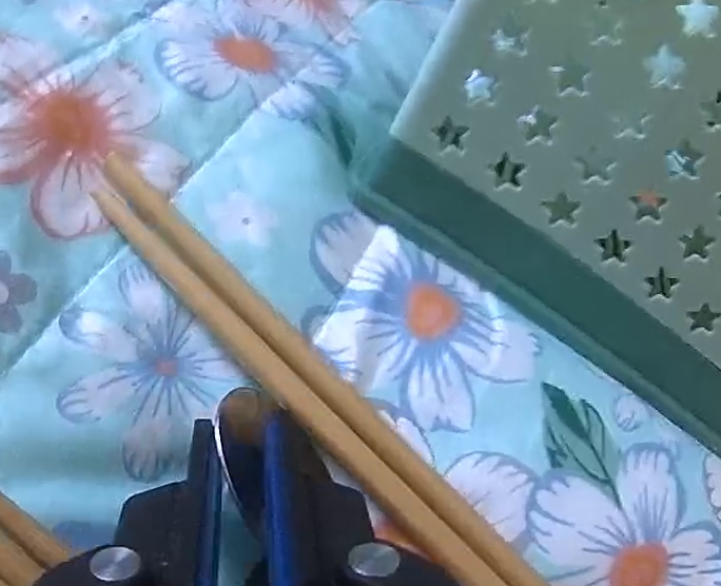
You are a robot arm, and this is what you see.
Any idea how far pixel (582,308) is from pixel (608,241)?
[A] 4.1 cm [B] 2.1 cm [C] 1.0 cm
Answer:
B
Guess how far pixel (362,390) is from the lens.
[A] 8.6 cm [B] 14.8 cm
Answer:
B
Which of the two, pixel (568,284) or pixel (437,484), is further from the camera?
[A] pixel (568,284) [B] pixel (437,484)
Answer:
A
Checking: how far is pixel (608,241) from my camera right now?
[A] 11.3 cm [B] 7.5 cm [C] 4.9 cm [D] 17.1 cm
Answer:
D
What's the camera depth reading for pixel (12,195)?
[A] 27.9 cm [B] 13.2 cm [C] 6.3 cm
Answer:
B
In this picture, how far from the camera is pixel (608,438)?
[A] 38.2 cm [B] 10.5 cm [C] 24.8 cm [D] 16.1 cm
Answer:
D
